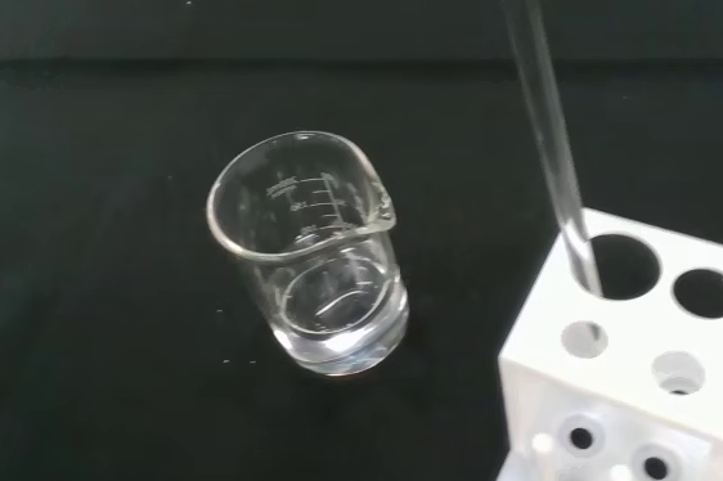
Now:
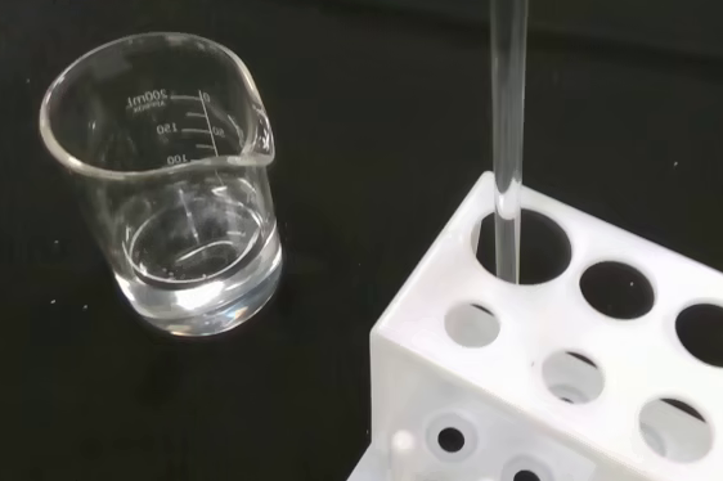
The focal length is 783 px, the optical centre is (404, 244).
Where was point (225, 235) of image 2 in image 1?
[356, 286]
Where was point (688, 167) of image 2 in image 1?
out of view
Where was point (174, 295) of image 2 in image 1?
[325, 343]
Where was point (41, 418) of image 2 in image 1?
[235, 460]
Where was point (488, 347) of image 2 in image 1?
[601, 356]
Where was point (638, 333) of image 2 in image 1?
out of view
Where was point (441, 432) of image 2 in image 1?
[572, 433]
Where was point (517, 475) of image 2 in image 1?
[646, 462]
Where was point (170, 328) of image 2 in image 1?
[324, 371]
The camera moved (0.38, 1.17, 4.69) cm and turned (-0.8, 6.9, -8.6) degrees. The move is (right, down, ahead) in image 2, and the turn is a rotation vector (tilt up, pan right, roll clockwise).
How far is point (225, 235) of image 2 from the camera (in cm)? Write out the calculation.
Same point in image 1: (356, 286)
Lens distortion: small
With the camera's turn undone = (356, 286) rotated by (0.8, -6.9, 8.6) degrees = (256, 261)
Shift in x = 256 - 225 = 31 px
Pixels from centre = 256 - 404 = -148 px
Depth = (focal length * move right - pixels from centre * move ahead) / shift = (783 * 0.38 - (-148) * 4.69) / 31 = (297.54 - (-694.12)) / 31 = 991.66 / 31 = 32.0 cm
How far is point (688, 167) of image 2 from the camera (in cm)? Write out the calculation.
Same point in image 1: out of view, so can't triangulate
Depth: about 37.3 cm
